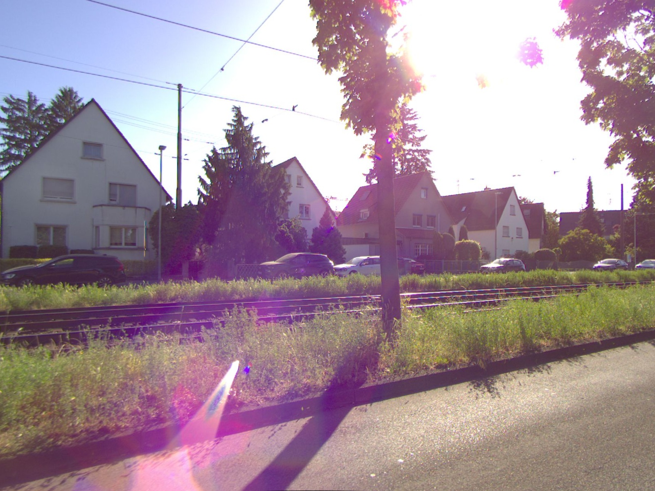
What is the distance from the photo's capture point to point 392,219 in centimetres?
632

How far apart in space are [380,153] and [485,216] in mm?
47031

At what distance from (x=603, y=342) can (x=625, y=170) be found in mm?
7252

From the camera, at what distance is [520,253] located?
45267mm

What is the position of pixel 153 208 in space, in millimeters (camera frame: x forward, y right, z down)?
(22839, -9982, -2065)

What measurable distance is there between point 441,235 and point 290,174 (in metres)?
14.5

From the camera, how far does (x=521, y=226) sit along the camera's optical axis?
173ft

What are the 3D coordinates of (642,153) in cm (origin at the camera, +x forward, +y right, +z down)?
(1090, 829, -234)

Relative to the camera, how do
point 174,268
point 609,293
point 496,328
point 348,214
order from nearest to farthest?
point 496,328 < point 609,293 < point 174,268 < point 348,214

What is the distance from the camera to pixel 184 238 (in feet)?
74.4

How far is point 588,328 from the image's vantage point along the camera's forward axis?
7134 mm

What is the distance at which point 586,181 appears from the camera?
7011cm

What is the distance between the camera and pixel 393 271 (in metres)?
6.31

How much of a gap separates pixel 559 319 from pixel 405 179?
36.5m

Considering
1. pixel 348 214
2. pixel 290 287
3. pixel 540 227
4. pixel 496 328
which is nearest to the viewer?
pixel 496 328

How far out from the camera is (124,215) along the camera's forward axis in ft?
84.1

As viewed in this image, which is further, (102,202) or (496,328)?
(102,202)

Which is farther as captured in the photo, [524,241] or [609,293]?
[524,241]

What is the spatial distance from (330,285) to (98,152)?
20.4 metres

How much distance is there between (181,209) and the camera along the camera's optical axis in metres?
22.7

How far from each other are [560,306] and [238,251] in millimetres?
19332

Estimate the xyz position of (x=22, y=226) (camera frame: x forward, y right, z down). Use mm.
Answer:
(23804, -18417, -1099)
